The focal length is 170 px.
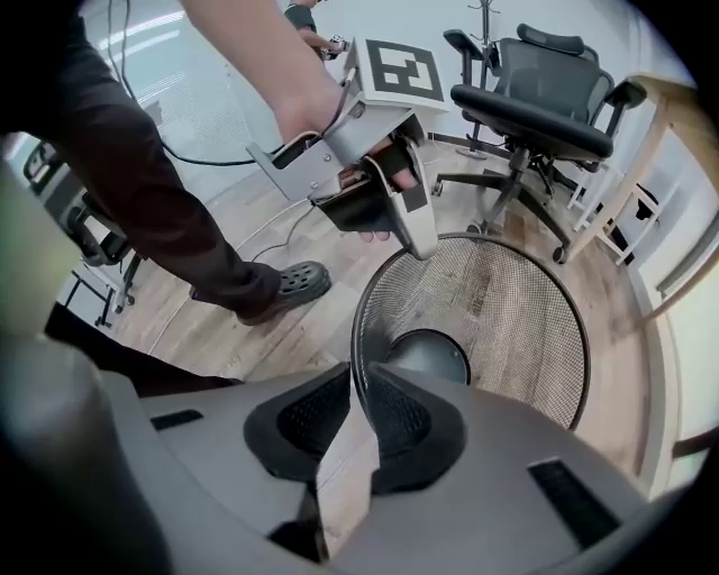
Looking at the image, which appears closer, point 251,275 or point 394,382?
point 394,382

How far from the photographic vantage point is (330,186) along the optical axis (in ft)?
0.402

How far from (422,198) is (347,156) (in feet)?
0.209

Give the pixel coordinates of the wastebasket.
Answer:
(511,302)

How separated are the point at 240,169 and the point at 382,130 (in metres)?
2.049

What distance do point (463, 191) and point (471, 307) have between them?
0.727 metres

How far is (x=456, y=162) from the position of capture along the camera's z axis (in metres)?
1.066

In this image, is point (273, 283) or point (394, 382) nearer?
point (394, 382)

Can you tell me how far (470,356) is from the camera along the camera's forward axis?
1.096 ft

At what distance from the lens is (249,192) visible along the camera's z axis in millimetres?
1056

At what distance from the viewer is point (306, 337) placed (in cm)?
41.0

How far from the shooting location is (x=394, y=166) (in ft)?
0.368

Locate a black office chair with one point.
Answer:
[528, 103]

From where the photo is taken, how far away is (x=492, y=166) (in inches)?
41.38

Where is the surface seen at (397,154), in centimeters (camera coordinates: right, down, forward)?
(2.8, -9.6, 10.7)

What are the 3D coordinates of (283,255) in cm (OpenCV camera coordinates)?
(-27.9, -10.5, 59.2)

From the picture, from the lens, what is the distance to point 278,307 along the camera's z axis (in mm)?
421

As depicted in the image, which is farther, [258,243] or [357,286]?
[258,243]

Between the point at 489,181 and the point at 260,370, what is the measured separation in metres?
1.083
